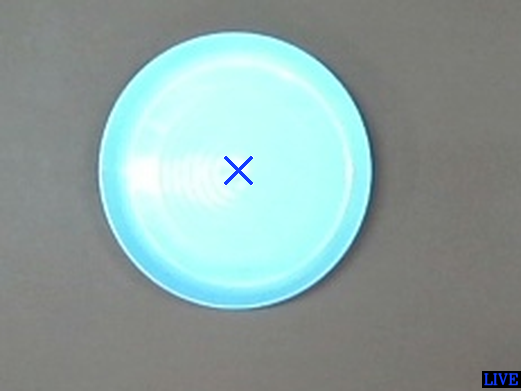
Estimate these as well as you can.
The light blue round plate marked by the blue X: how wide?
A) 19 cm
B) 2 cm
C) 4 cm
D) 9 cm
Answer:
A) 19 cm
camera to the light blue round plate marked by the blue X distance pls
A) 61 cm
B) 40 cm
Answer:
A) 61 cm
